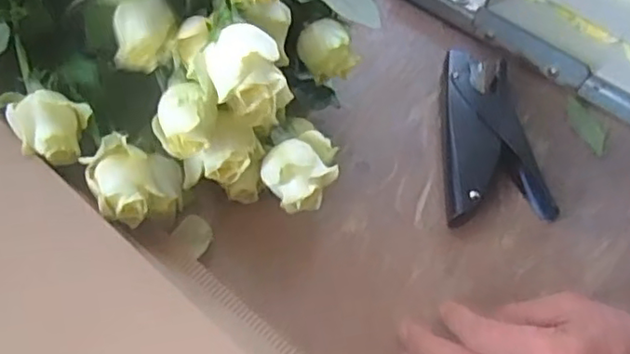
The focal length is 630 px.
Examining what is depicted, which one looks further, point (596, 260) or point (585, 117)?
point (585, 117)

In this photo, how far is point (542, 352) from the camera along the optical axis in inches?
13.67

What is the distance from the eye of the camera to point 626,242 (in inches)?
18.26

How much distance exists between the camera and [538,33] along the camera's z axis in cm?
54.0

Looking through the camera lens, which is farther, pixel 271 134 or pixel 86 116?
pixel 271 134

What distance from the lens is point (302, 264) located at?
1.429 ft

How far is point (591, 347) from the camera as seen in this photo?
0.346 metres

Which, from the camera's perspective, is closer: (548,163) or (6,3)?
(6,3)

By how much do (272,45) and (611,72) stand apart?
0.974 feet

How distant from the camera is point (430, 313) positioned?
1.378 ft

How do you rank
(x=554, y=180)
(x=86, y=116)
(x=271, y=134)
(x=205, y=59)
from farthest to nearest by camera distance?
(x=554, y=180) → (x=271, y=134) → (x=86, y=116) → (x=205, y=59)

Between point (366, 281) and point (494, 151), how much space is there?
0.458 feet

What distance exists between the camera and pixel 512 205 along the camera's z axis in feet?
1.555

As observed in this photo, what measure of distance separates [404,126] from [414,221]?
0.280ft

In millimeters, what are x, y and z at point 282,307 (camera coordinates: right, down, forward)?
(-22, 86, 414)

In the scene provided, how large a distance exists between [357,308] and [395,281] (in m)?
0.035

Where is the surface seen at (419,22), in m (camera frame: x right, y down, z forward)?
(0.092, -0.138, 0.575)

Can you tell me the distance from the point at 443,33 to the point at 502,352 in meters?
0.307

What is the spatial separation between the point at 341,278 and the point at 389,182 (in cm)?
8.9

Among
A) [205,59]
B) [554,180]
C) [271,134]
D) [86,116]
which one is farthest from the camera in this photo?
[554,180]

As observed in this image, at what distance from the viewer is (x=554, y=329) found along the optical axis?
1.194 ft

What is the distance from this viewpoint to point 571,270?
0.452 m

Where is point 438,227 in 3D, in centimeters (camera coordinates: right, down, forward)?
(8.8, 3.6, 46.1)
